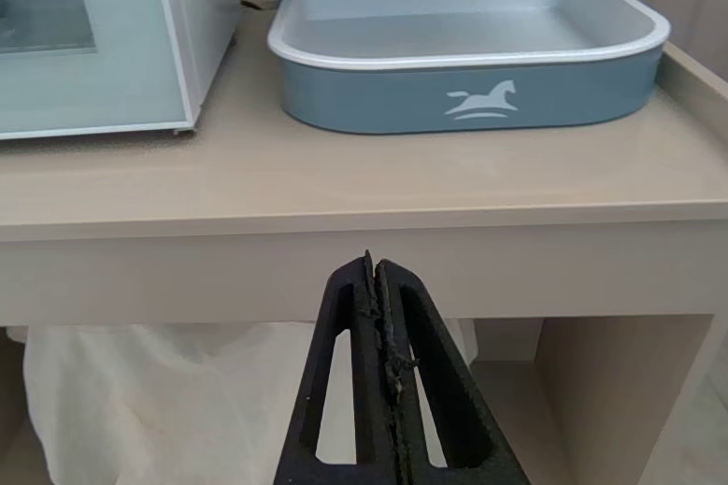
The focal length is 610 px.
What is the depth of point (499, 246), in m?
0.427
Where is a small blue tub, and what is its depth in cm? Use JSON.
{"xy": [521, 28], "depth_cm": 67.9}
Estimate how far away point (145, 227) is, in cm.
42.5
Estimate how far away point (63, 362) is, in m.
0.659
